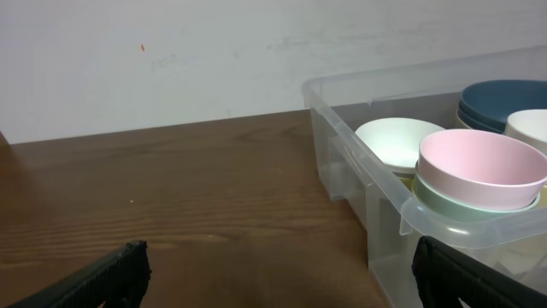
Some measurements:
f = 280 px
- the pink cup at pixel (483, 162) z-depth (centimeters): 20.6
- the pink cup at pixel (483, 162) L/R: right
